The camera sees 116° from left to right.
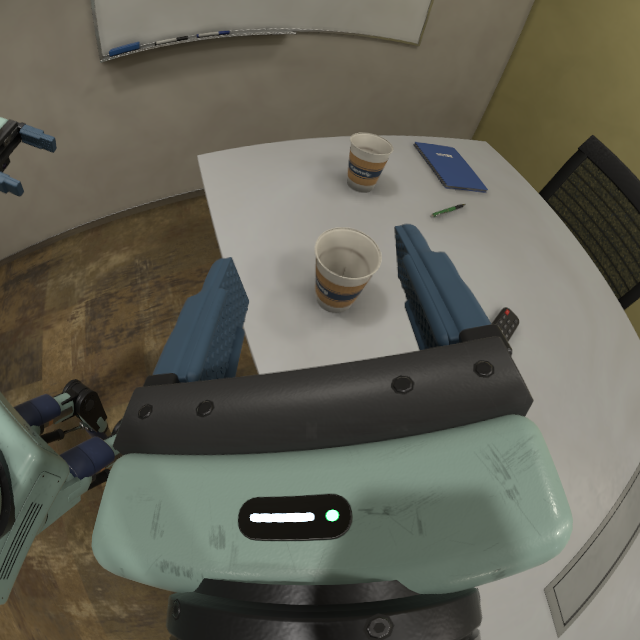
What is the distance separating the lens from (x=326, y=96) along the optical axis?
136.6cm

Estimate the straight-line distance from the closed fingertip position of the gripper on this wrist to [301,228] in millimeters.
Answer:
444

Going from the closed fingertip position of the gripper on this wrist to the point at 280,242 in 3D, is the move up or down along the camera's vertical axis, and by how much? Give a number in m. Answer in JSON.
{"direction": "up", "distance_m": 0.110}

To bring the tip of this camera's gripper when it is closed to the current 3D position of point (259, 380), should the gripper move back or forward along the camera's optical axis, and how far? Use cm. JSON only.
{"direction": "back", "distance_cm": 8.1}

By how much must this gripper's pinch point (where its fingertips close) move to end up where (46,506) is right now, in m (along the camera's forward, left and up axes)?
(0.117, 0.379, -0.286)

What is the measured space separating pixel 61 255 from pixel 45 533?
4.566ft

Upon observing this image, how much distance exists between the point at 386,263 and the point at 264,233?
0.227m

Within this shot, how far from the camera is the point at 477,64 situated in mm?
1352

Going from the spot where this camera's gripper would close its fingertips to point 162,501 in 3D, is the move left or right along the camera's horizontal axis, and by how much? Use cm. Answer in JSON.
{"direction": "left", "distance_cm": 2.9}

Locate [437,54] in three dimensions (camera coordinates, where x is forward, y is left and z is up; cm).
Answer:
(125.8, -66.2, 149.6)

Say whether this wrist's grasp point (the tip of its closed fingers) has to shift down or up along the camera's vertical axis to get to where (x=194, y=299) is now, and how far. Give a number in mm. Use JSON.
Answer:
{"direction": "down", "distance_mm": 18}

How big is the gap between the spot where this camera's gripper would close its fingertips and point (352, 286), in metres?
0.265

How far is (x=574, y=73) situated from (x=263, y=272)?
2099mm

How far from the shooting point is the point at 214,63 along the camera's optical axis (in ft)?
3.301

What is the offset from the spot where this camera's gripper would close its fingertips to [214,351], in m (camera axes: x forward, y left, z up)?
(-0.038, 0.038, -0.038)

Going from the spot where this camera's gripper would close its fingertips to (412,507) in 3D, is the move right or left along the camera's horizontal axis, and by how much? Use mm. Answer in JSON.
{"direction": "right", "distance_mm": 16}

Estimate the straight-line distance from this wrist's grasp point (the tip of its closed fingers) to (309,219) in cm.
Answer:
46.4

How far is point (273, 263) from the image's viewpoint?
0.522 m

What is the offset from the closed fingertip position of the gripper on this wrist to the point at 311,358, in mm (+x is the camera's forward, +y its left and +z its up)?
(299, 11, -82)

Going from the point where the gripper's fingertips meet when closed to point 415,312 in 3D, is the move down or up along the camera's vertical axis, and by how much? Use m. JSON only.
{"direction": "down", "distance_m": 0.024}
